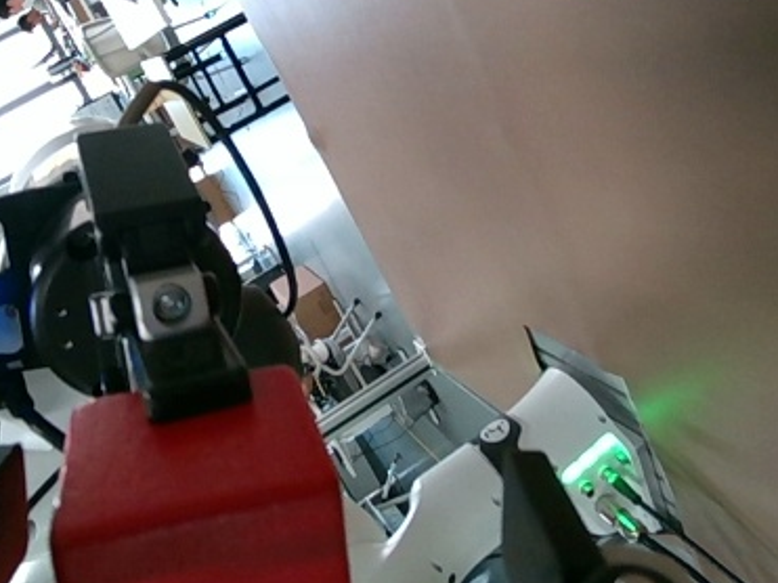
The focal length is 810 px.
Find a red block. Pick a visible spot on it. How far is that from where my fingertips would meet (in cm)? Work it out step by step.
Where the fingertips would meet: pixel (272, 468), depth ≈ 16.4 cm
Red block: pixel (198, 535), depth ≈ 15.2 cm
Forward = object depth − fingertip depth = 15.2 − 16.4 = -1.2 cm
Right of the fingertips ≈ -1.3 cm
Down from the fingertips ≈ 0.9 cm
Total distance = √(forward² + right² + down²) = √((-1.2)² + (-1.3)² + 0.9²) = 2.0 cm
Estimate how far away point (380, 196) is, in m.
1.307
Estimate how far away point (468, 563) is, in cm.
86.5
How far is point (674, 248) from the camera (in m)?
0.631
